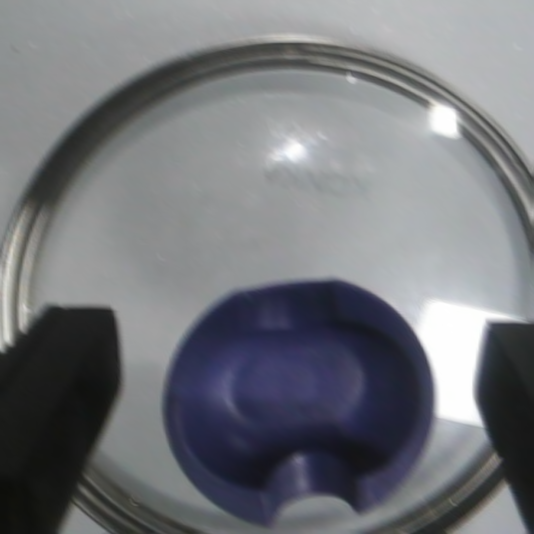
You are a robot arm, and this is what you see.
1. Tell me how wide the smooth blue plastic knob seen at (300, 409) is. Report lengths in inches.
Approximately 2.4 inches
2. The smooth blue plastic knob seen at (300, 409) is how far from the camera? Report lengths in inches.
Approximately 5.3 inches
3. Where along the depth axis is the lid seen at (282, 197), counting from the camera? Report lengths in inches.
Approximately 7.2 inches
